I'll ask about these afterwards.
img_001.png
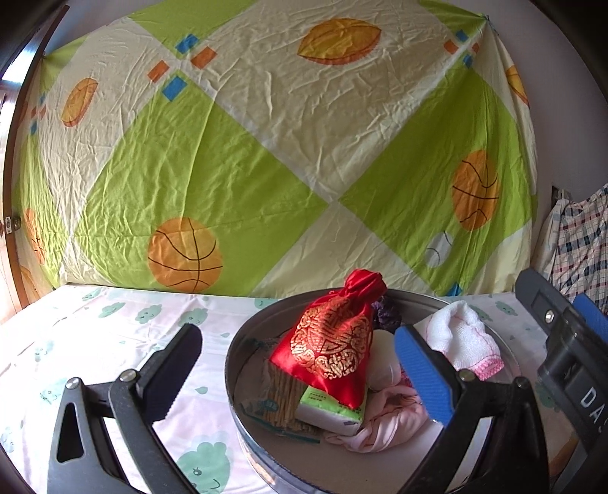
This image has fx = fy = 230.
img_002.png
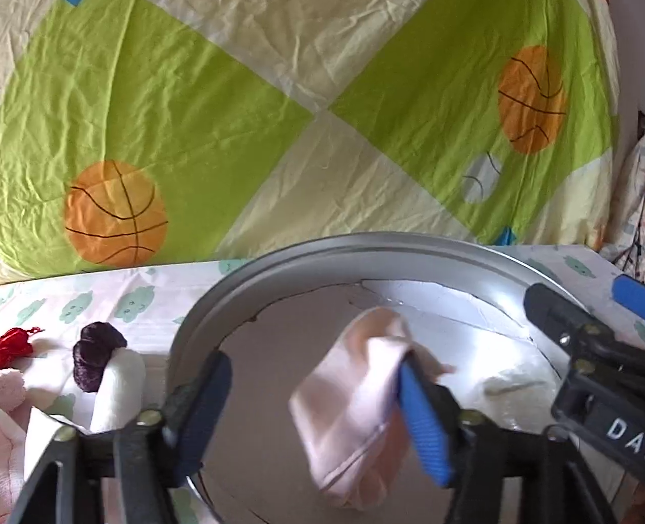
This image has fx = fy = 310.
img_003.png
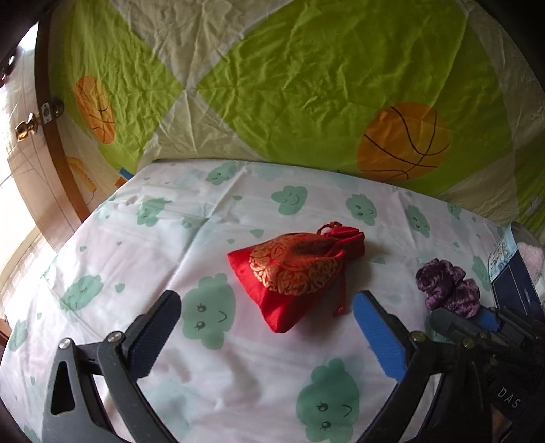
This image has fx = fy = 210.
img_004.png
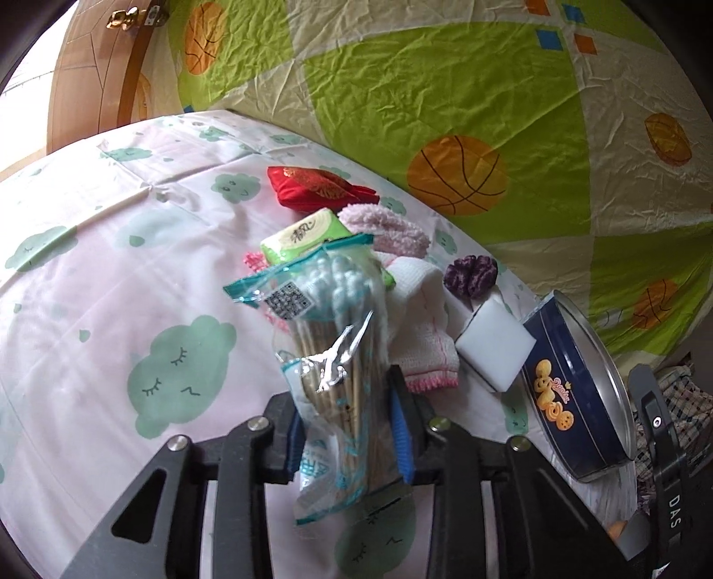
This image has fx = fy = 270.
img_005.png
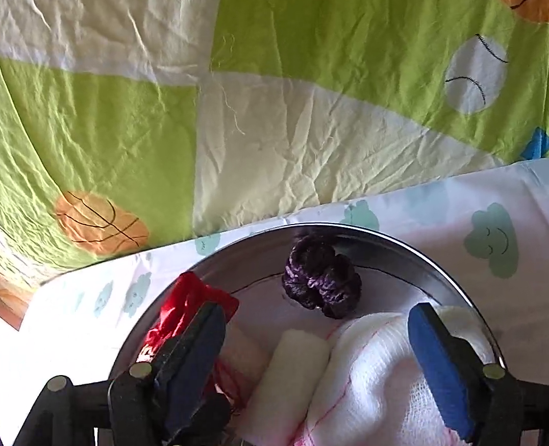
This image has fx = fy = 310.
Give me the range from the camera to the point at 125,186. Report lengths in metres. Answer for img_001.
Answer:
0.311 meters
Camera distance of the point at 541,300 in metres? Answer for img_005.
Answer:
0.151 meters
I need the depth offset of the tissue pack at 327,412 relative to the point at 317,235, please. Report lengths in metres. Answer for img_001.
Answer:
-0.230 meters
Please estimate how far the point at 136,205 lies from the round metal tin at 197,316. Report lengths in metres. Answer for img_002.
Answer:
0.206 meters
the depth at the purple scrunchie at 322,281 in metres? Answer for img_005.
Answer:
0.199 meters
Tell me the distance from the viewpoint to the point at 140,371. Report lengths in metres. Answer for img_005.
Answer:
0.077 meters
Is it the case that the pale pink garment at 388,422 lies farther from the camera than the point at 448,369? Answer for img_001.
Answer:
Yes
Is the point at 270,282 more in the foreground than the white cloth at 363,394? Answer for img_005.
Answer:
No
